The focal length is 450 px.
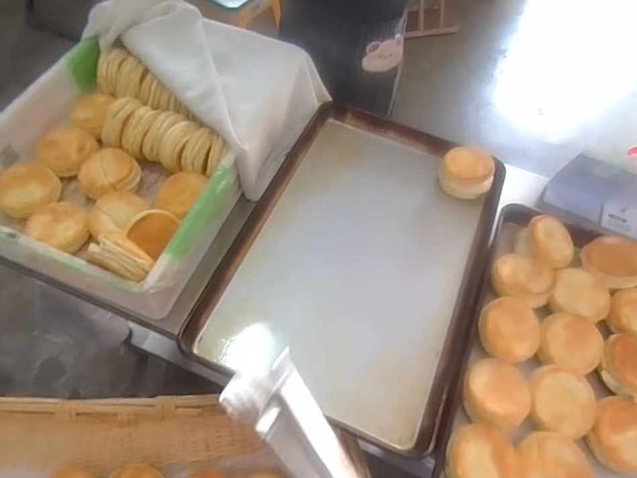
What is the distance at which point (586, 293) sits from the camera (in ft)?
2.542

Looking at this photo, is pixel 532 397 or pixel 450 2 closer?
pixel 532 397

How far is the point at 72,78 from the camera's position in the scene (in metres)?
0.895

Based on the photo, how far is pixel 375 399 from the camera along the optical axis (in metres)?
0.692

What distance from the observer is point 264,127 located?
84.6 cm

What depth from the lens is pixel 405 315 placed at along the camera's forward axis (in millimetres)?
752

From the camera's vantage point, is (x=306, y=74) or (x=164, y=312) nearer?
(x=164, y=312)

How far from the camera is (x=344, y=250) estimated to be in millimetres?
790

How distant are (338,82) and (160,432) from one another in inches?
35.09

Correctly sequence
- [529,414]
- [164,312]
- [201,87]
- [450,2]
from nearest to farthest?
1. [529,414]
2. [164,312]
3. [201,87]
4. [450,2]

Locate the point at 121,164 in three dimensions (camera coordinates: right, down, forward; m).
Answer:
(-0.361, -0.136, 0.832)

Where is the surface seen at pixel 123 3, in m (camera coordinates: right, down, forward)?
(-0.380, -0.460, 0.888)

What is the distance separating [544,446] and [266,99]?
71.7cm

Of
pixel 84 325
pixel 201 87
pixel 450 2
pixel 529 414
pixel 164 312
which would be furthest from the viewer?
pixel 450 2

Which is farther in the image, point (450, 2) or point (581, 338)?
point (450, 2)

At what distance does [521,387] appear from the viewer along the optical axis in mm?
672

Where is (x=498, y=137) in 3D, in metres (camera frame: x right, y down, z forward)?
(0.865, -0.489, 2.185)

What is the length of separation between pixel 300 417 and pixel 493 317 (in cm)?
38.9

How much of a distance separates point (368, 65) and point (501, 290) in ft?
2.161

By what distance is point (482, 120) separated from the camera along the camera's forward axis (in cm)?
217.2

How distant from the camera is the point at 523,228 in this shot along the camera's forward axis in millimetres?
822

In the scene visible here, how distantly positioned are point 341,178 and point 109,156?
43.2 cm

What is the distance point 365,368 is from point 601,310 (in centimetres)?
41.5
